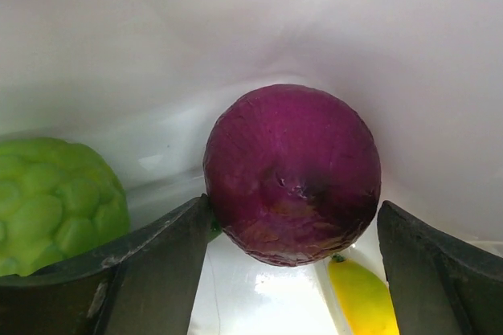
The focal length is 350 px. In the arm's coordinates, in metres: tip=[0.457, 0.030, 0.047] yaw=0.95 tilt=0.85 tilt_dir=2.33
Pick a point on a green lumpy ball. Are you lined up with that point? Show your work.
Green lumpy ball: at (46, 205)
Spot straight below the gripper: (292, 210)
Offset right in the image ≈ -0.082 m
Offset up in the image ≈ 0.009 m
Image right, in the arm's axes = (cos(yaw), sin(yaw)) = (cos(0.95), sin(0.95)) = (0.582, 0.813)
Image up, in the arm's axes = (-sin(yaw), cos(yaw)) = (-0.813, 0.582)
Move = offset right × image right + offset up × image up = -0.082 × (0.582, 0.813) + 0.009 × (-0.813, 0.582) = (-0.055, -0.061) m
Target = tip + move = (0.457, 0.030) + (-0.055, -0.061) = (0.402, -0.031) m
Distance to move = √((-0.055)² + (-0.061)²) = 0.082 m
Lined up (within 0.02 m)? 0.082 ≥ 0.02, so no
